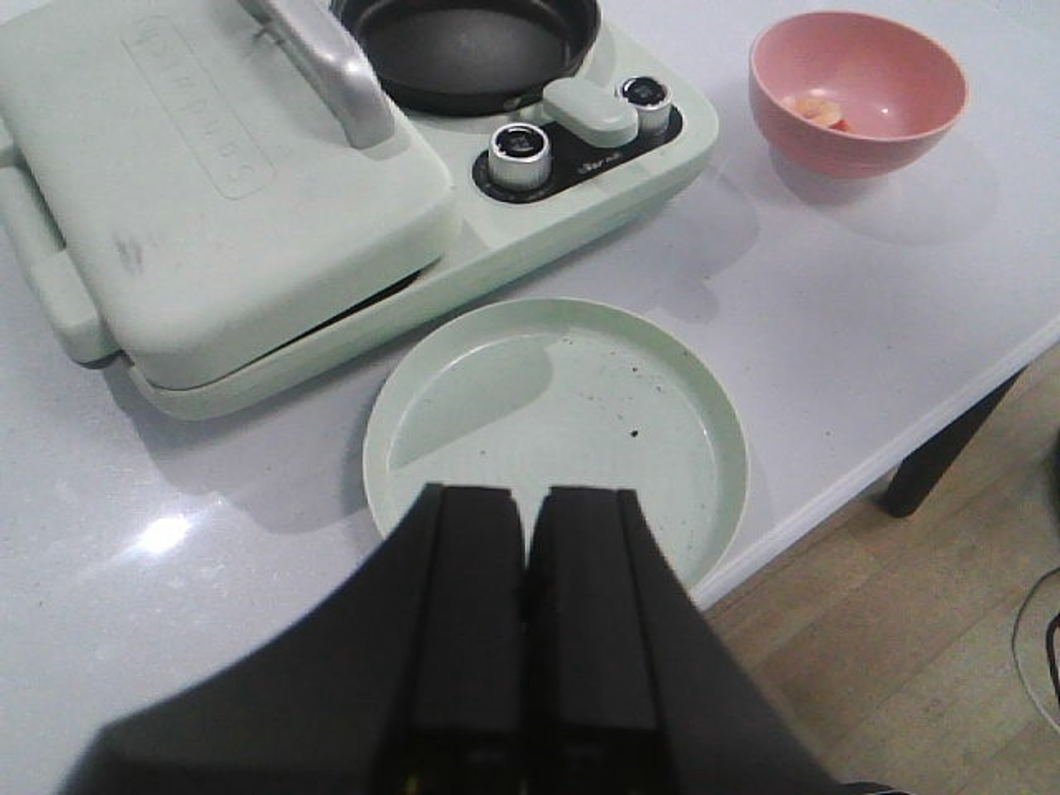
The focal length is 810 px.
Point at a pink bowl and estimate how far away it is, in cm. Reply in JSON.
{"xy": [900, 90], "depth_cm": 54.9}
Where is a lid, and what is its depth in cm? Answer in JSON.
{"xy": [219, 211], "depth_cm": 36.5}
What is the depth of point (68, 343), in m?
0.354
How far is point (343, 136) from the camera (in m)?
0.385
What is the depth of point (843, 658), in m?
1.174
